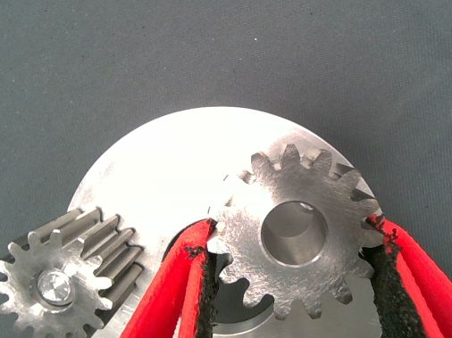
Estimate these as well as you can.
<question>Which horizontal direction in the frame leads the larger gear at 263,232 to the smaller gear at 71,270?</question>
<answer>Left.</answer>
<question>I'm curious, is the smaller gear at 71,270 narrower than 3 inches?</question>
<answer>Yep.</answer>
